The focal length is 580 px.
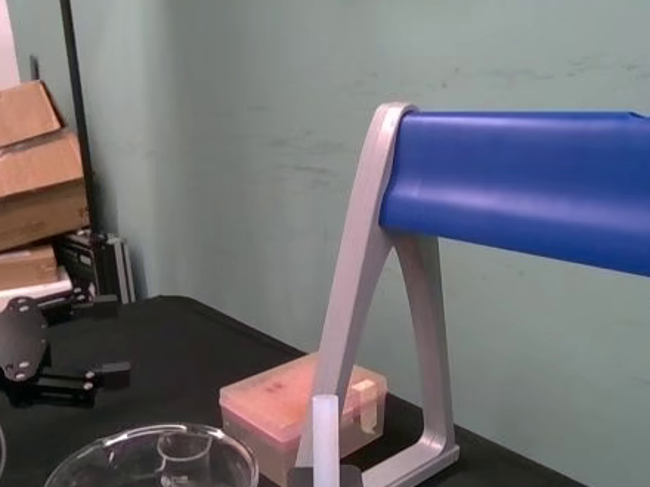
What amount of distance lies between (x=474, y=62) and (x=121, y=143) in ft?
3.888

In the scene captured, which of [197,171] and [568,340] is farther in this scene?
[197,171]

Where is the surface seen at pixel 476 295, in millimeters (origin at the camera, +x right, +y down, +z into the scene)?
(204, 72, 800)

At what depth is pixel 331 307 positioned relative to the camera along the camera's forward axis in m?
0.356

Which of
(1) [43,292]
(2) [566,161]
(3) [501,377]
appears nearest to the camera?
(2) [566,161]

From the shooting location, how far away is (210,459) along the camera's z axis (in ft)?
0.955

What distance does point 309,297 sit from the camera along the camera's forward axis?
3.602ft

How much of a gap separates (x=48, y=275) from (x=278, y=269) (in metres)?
0.875

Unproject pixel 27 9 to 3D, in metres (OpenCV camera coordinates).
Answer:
(-1.071, -0.843, 2.065)

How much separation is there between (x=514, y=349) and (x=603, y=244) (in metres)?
0.541

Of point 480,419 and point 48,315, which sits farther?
point 480,419

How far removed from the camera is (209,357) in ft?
2.123

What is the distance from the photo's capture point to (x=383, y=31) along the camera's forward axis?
84.7cm

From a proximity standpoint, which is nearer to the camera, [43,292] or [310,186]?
[310,186]

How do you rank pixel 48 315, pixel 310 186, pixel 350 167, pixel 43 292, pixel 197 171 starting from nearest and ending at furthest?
pixel 48 315 < pixel 350 167 < pixel 310 186 < pixel 197 171 < pixel 43 292

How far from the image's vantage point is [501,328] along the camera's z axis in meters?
0.777

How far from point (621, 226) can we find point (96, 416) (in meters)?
0.462

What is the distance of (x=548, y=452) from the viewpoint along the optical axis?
75.4 cm

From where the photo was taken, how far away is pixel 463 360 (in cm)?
83.6

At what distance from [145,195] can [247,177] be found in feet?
1.738

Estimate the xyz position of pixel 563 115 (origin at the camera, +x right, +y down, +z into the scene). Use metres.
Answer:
(0.111, -0.059, 0.282)

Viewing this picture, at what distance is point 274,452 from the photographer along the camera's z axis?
420mm

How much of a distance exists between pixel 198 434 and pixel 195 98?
1098mm
